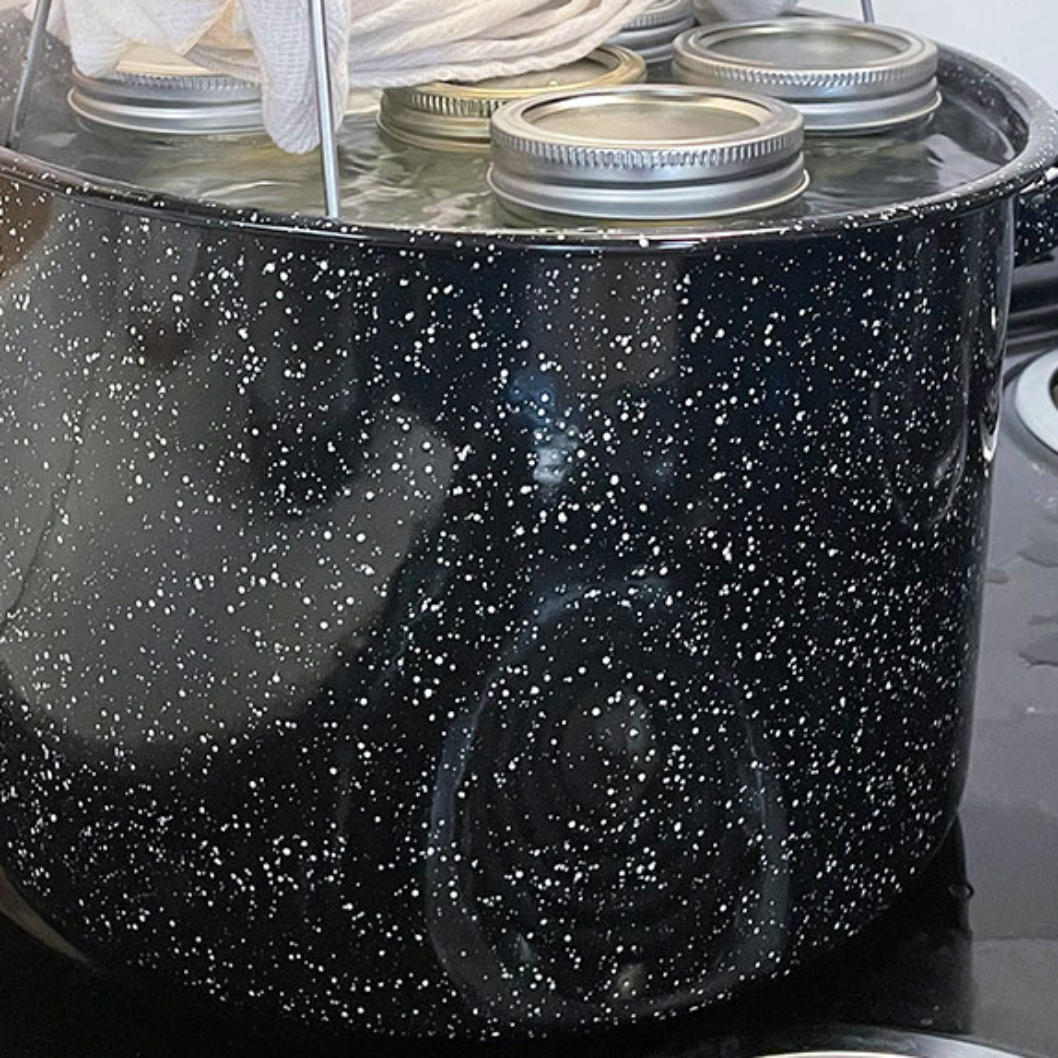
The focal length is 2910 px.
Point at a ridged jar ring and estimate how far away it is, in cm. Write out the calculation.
Position in the image: (646, 153)
Edge pixels: (491, 153), (800, 153)
Span in the image = 800 - 491 = 309 px
True span ≈ 7.7 cm
Depth = focal length * true span / span in the image = 2910 * 7.7 / 309 = 72.5 cm
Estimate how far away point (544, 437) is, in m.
0.691
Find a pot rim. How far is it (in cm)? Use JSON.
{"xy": [404, 236], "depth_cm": 67.2}
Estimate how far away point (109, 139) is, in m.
0.807
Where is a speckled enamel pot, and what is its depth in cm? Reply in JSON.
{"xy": [443, 564], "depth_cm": 69.9}
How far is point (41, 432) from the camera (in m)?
0.744
